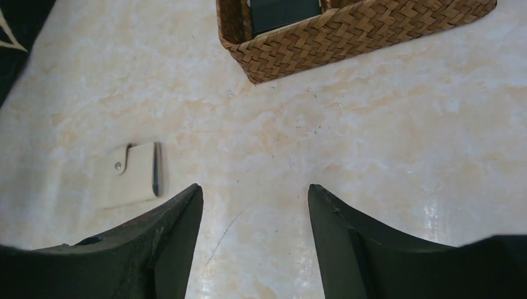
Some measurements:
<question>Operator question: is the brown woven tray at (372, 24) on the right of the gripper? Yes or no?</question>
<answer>Yes</answer>
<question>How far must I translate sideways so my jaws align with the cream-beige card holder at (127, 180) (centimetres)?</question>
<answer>17.4 cm left.</answer>
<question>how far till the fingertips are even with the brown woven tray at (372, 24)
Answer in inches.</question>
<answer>The brown woven tray at (372, 24): 6.8 in.</answer>
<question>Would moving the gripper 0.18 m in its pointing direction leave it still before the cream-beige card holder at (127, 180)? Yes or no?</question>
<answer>No</answer>
